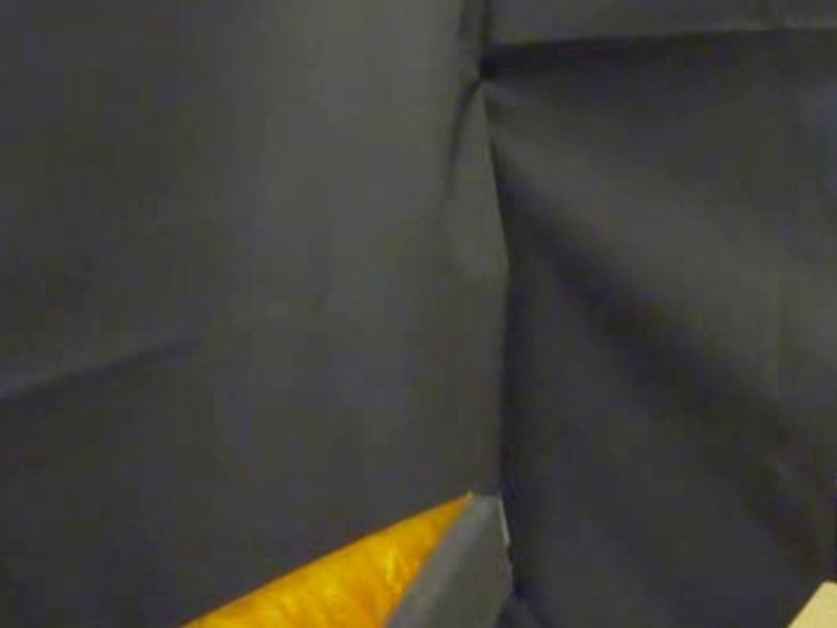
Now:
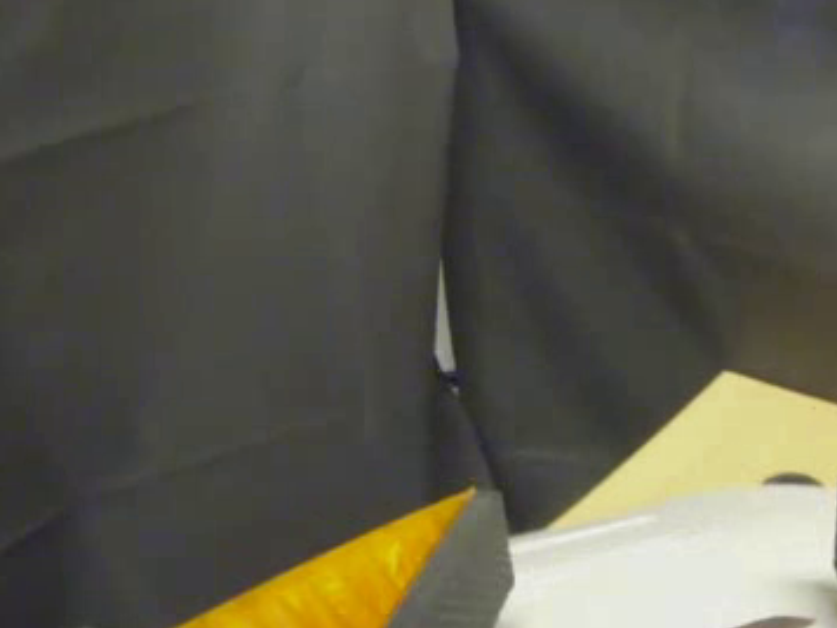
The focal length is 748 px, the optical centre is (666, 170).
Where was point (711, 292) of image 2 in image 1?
[812, 511]
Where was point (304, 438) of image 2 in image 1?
out of view
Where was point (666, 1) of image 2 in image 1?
[763, 200]
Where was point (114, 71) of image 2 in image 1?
[95, 302]
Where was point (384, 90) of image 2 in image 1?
[423, 298]
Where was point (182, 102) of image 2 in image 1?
[182, 333]
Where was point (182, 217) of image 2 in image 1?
[197, 462]
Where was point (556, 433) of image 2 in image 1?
out of view
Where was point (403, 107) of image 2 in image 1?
[446, 314]
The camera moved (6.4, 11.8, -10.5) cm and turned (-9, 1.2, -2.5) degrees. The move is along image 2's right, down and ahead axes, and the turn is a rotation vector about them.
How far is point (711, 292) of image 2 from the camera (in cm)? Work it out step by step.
Match in image 1: (812, 511)
Lens distortion: too large to triangulate
Estimated depth: about 73.6 cm
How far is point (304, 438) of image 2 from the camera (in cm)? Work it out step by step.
Match in image 1: out of view, so can't triangulate
Estimated depth: about 73.2 cm
